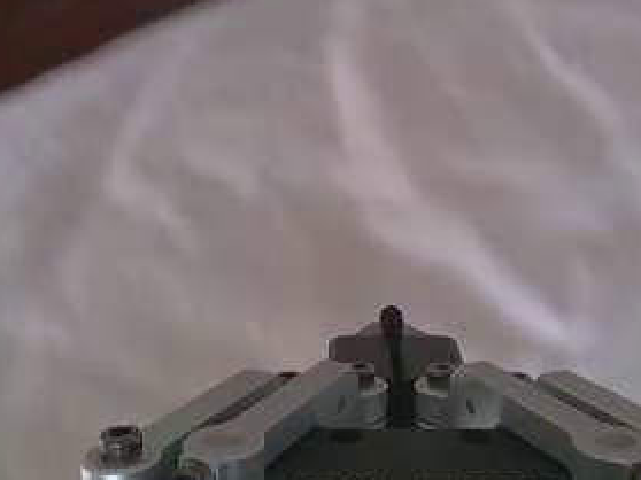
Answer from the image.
Please report the distance between the lens and the spot at [488, 164]. Tell me briefly. -> Its depth is about 57.3 centimetres.
Has the spot at [483, 235] got more than 30 centimetres of space between it and the camera? True or false? -> True
Tell me how far into the scene the spot at [541, 295] sits, measured from the camera. Tell me briefly. -> It's about 45.3 centimetres away.
How far from the camera would you say the spot at [299, 258] is? Tell me briefly. -> The depth is 60.3 centimetres.
Which is farther out, the spot at [341, 272] or the spot at [184, 28]? Tell me briefly. -> Farther: the spot at [184, 28]
Find the real distance, not the image one, between the spot at [341, 272] and the spot at [299, 258]. Tell me briefly. -> Around 4.6 centimetres.
The spot at [488, 76] — depth? Tell me briefly. -> Depth: 68.3 centimetres.
